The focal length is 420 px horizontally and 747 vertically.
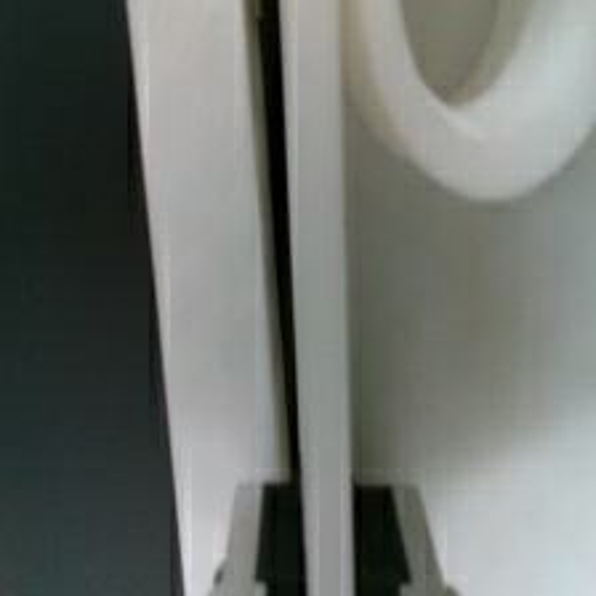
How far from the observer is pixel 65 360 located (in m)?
0.11

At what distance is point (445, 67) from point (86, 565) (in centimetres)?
12.3

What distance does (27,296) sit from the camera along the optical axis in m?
0.11

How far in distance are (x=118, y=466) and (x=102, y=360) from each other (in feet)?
0.06

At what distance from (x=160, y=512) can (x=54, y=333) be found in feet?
0.13

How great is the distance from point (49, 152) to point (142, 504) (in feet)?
0.19

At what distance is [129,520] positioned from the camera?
11.5cm

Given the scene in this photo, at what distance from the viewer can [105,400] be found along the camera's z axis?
112 millimetres

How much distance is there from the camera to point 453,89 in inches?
4.37

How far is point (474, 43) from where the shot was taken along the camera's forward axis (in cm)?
11.0

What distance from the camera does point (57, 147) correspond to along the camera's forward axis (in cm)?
10.6

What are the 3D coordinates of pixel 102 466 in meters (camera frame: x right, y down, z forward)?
(-0.054, 0.026, 0.114)

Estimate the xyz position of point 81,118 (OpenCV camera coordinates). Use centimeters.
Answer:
(-5.5, -2.4, 10.5)

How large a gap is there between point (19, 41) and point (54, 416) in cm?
5.4

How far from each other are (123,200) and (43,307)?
0.03 metres

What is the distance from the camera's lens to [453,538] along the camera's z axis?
125 mm

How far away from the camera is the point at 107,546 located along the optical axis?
0.12m

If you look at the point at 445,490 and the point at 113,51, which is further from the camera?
the point at 445,490

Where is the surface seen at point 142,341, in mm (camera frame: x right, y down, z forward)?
(-42, 7, 110)
